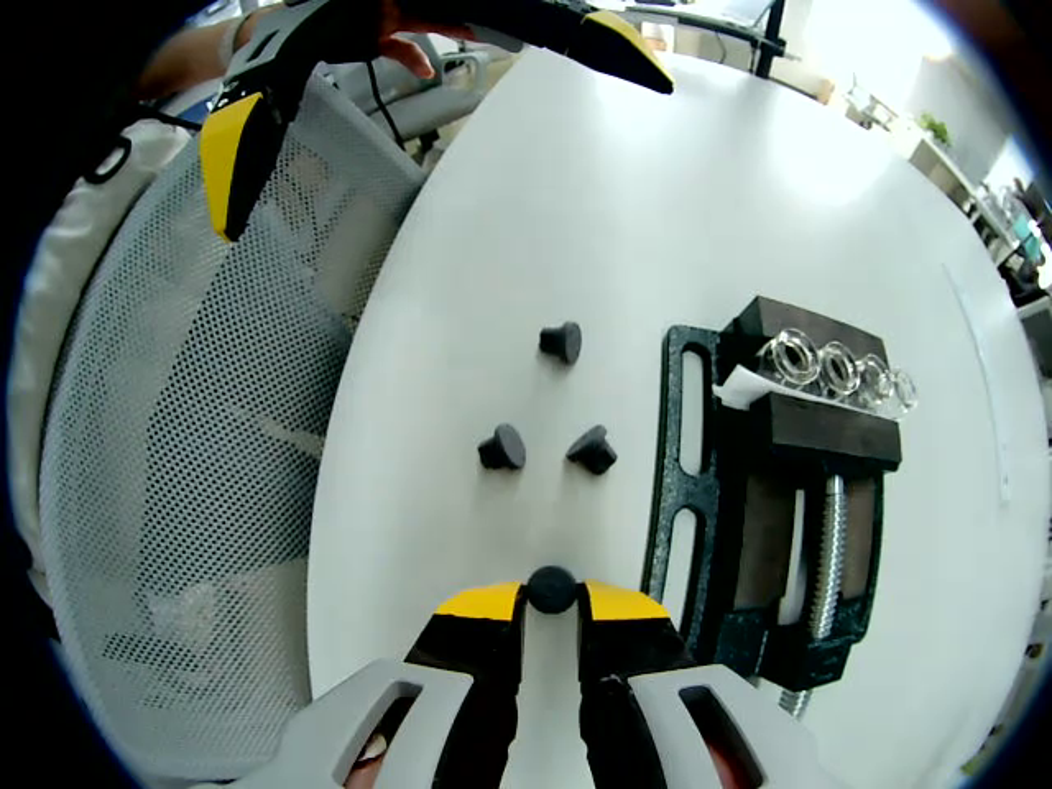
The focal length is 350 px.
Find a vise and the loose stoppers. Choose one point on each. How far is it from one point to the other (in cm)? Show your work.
Vise: at (789, 477), depth ≈ 11.0 cm
Loose stoppers: at (502, 446), depth ≈ 13.2 cm
Difference across the image ≈ 11.3 cm
Depth difference = 13.2 − 11.0 = 2.2 cm
Distance = √(difference across the image² + depth difference²) = √(11.3² + 2.2²) = 11.5 cm
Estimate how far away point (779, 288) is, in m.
0.16
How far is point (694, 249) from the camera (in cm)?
17.3
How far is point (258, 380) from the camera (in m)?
0.15
